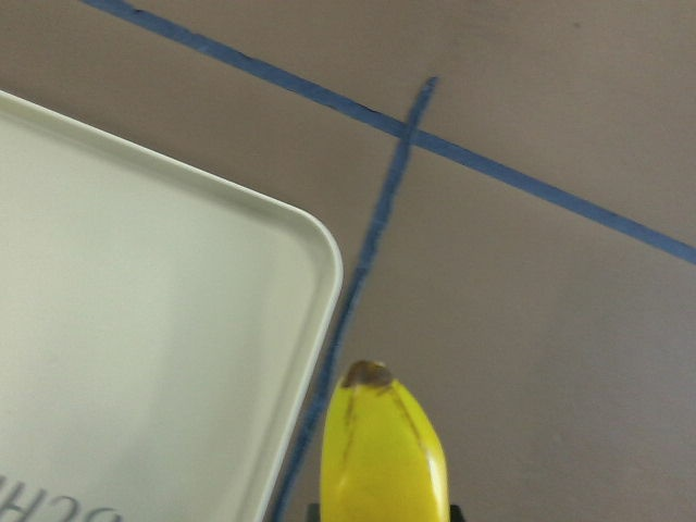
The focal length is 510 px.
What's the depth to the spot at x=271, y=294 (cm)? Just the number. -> 28.1
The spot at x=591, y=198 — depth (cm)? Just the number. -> 31.6
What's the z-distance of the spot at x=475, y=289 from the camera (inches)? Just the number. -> 11.9
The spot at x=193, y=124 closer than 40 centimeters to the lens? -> yes
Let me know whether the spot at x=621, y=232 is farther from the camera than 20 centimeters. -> yes
